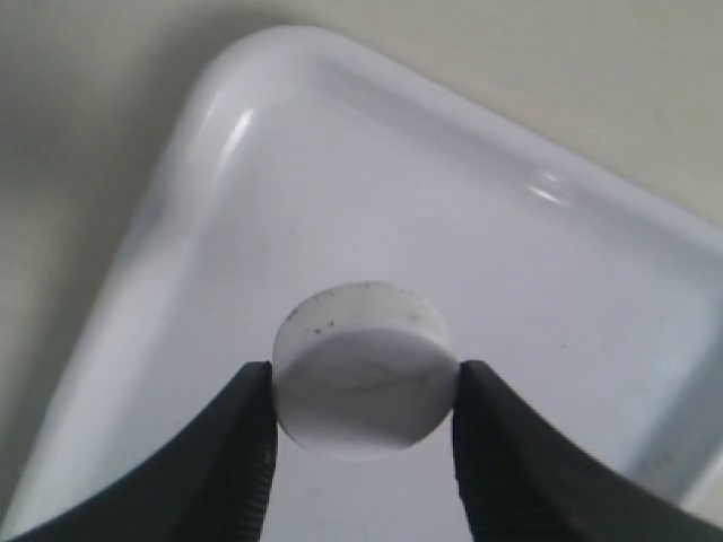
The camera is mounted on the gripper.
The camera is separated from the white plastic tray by 16 centimeters.
